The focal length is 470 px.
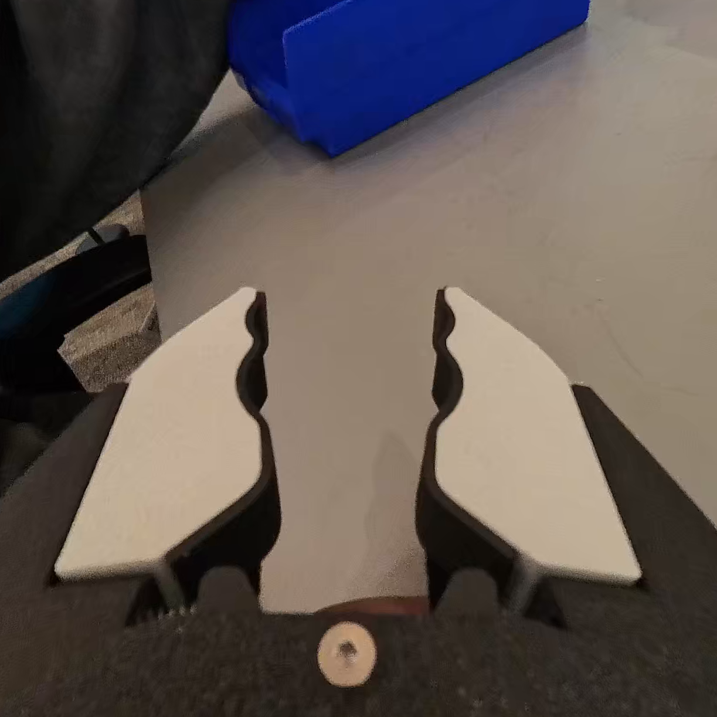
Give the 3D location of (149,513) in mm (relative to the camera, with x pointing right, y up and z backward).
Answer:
(-30, -22, -69)

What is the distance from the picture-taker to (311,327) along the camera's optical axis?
10.63 inches

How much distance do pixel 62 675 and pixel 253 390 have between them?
0.186 feet

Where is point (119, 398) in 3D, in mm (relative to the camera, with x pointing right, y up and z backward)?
(-44, -7, -87)

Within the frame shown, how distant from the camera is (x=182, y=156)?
48.8cm

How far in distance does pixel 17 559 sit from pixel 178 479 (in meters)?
0.021

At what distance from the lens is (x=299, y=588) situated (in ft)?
0.607

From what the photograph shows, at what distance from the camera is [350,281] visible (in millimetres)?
284

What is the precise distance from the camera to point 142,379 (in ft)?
0.301

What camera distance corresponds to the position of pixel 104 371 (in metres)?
1.479

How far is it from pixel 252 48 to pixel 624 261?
432 mm

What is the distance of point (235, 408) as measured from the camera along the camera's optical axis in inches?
3.37

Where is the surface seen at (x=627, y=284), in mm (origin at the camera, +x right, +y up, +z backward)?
(127, 36, -224)

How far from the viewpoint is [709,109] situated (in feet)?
0.931

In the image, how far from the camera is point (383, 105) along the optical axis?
0.370 metres
